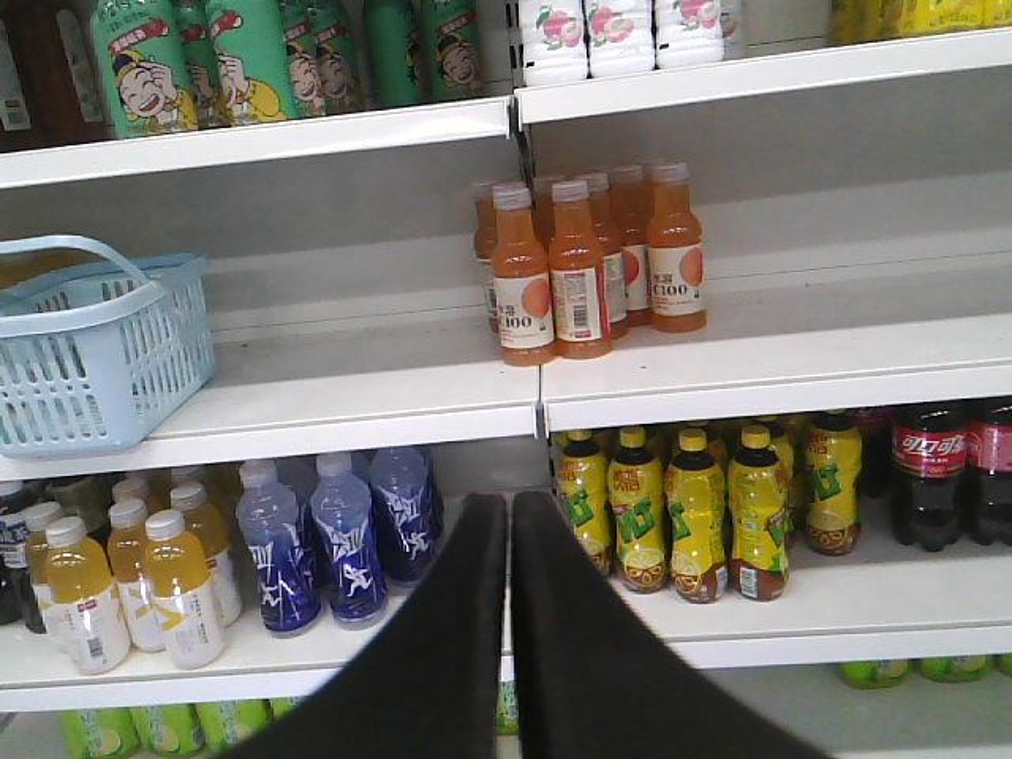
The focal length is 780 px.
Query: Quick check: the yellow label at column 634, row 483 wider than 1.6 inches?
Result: yes
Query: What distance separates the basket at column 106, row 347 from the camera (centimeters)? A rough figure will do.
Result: Depth: 75 centimeters.
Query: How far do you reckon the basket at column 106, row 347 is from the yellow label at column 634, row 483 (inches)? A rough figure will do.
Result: The distance is about 23 inches.
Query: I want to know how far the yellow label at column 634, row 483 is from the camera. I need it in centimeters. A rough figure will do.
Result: Around 90 centimeters.
